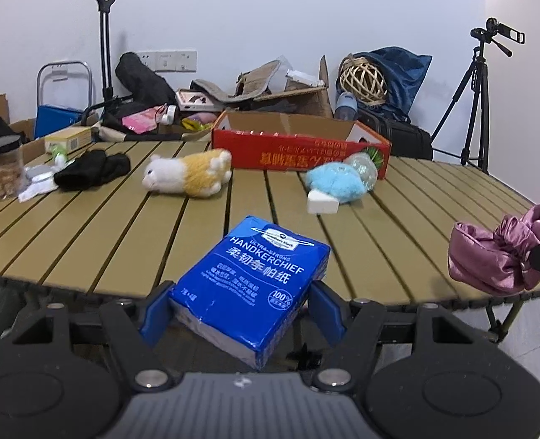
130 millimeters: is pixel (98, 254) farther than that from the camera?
yes
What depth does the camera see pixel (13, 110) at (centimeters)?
Pixel (13, 110) sits about 107.8 centimeters away.
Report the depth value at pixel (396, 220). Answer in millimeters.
431 millimeters or so.
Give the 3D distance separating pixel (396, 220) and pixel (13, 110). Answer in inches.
It's about 65.2 inches.
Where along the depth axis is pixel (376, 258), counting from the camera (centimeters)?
It's roughly 33.6 centimeters from the lens.
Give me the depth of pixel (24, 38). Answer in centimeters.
About 92.6 centimeters.
